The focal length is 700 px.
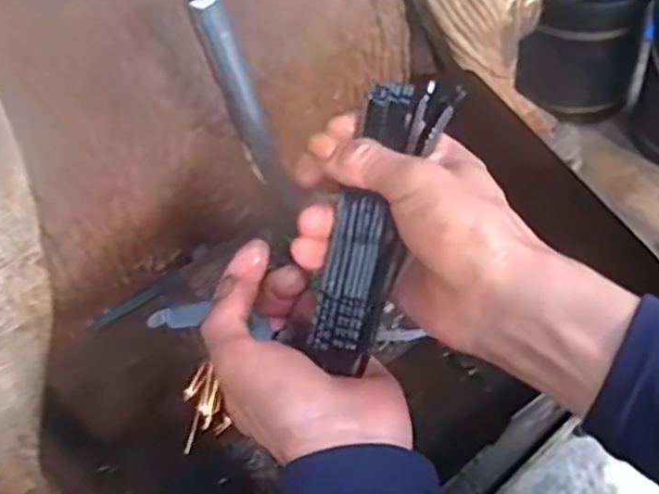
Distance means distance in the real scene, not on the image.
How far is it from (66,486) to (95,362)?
104 mm

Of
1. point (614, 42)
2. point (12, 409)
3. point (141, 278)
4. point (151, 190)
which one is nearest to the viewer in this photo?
point (12, 409)

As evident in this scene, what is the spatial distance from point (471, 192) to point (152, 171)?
0.251m

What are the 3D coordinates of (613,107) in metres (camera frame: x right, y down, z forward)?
(0.772, -0.378, 1.860)

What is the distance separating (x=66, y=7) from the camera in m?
0.440

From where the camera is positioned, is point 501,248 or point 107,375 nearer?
point 501,248

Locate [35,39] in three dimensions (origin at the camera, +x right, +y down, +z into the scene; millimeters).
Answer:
(-170, -121, 428)

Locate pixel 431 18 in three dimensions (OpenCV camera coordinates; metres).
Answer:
(0.088, -0.197, 0.602)

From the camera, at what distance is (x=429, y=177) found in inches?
12.29

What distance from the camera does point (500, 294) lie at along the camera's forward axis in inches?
11.46

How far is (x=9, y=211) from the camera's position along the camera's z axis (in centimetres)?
40.6

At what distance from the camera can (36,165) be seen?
16.80 inches

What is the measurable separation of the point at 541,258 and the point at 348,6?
13.84 inches

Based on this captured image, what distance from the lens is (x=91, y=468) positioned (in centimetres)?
59.1

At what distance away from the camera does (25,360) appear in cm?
42.6

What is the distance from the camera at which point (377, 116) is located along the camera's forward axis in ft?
1.223

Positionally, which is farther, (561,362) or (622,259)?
(622,259)

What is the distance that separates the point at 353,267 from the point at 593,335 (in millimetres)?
126

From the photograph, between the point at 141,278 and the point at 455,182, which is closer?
the point at 455,182

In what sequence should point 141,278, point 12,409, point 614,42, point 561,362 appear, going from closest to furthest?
1. point 561,362
2. point 12,409
3. point 141,278
4. point 614,42

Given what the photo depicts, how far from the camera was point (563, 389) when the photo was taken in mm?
294

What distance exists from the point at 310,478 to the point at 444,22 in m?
0.432
